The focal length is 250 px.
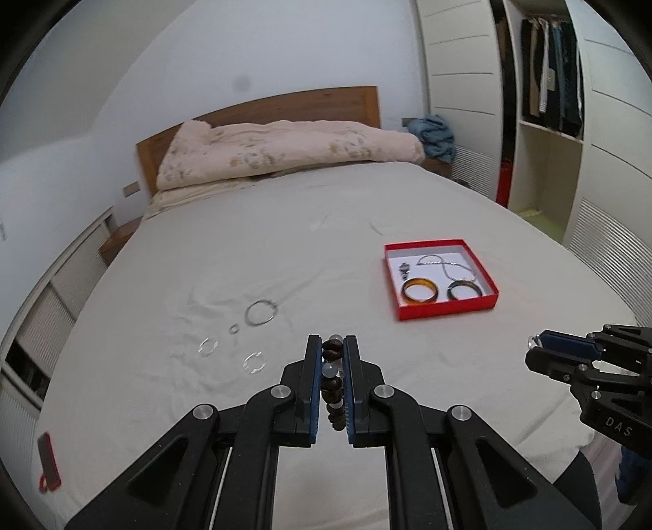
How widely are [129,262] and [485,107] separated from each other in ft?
7.033

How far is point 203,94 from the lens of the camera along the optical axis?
4.035ft

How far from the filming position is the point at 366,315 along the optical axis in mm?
455

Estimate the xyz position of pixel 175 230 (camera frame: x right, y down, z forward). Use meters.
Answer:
(-0.689, -0.205, 0.944)

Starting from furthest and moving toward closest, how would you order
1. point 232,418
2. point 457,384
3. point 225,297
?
point 225,297 → point 457,384 → point 232,418

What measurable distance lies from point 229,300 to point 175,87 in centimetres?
173.2

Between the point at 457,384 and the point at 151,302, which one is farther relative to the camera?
the point at 151,302

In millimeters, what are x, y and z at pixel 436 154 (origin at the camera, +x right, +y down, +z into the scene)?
(773, -896, 1557)

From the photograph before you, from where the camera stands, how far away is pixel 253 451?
5.3 cm

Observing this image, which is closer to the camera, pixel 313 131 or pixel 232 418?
pixel 232 418

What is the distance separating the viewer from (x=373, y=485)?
0.735 feet

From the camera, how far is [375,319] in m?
0.447

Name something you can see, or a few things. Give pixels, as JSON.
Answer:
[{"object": "beaded bracelet", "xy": [332, 379]}]

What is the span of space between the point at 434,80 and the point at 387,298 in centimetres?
198.2

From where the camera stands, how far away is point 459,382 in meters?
0.319

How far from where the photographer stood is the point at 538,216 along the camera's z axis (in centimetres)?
135.1

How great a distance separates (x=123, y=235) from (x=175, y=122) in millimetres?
889

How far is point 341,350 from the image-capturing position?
0.116 m
